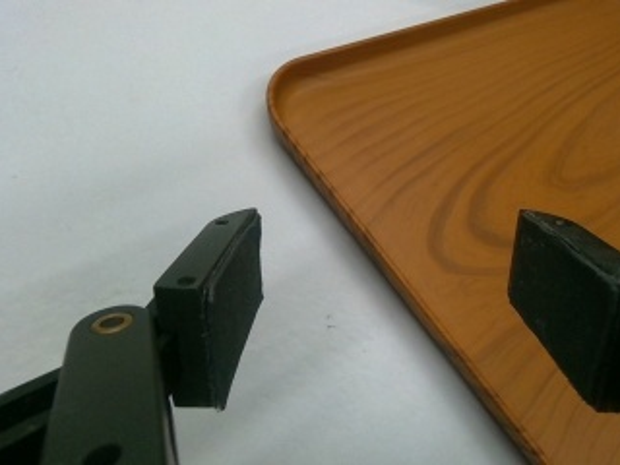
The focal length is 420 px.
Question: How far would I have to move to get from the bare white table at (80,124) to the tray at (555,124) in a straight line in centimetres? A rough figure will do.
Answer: Roughly 25 cm

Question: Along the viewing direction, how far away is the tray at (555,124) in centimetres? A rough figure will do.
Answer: Roughly 24 cm

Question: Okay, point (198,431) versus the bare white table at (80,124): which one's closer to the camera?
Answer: Point (198,431)

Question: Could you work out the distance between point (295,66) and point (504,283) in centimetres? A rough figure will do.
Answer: Roughly 14 cm

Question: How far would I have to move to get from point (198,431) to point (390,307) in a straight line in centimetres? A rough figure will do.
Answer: Roughly 8 cm

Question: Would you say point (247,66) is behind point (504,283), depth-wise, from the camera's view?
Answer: Yes

